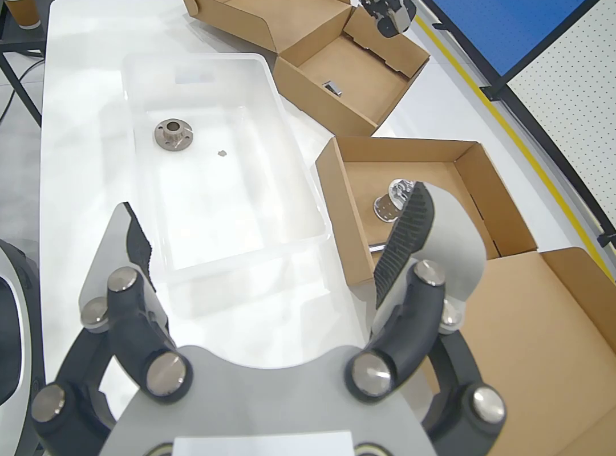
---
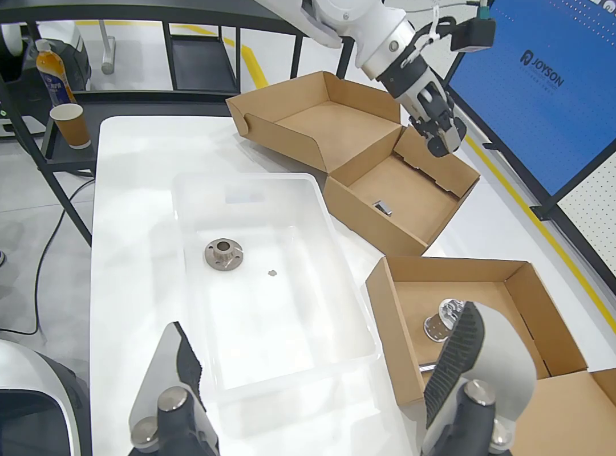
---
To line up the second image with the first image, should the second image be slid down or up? up
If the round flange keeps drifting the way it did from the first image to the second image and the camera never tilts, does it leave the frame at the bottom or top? bottom
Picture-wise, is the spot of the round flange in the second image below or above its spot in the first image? below
